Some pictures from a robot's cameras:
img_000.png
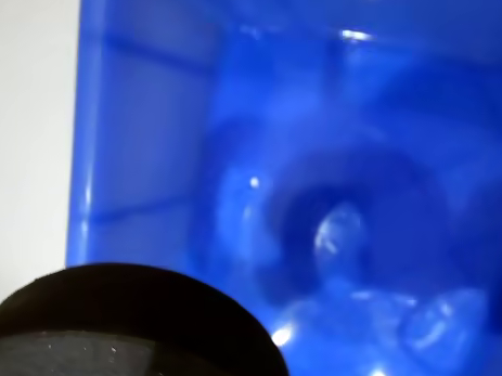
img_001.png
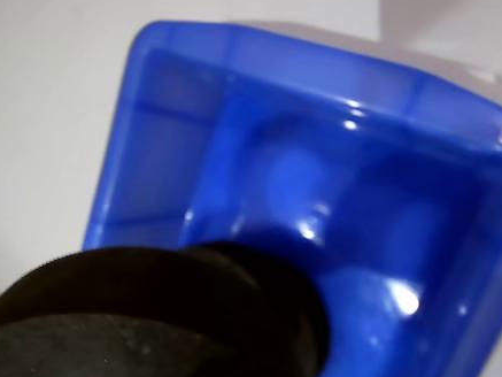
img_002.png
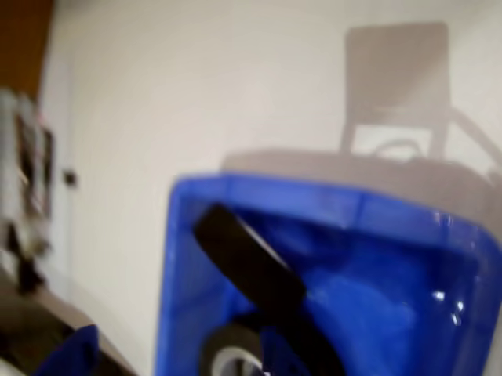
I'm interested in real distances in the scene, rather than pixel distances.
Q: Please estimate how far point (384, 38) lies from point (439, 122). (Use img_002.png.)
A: About 7.3 cm apart.
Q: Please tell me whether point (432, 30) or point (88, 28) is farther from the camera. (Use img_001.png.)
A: Point (88, 28), it's more distant.
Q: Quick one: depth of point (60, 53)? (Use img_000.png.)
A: 19.0 cm or so.
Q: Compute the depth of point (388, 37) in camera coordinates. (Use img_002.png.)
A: Somewhere near 13.9 cm.
